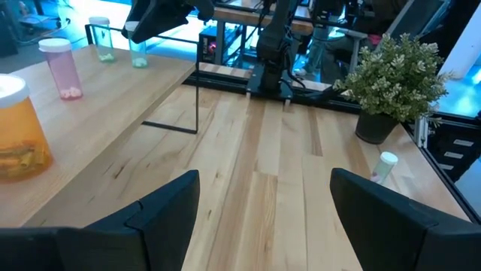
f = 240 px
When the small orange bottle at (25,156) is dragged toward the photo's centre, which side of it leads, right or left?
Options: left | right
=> right
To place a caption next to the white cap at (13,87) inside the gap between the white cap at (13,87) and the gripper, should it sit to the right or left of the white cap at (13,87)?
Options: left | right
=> right
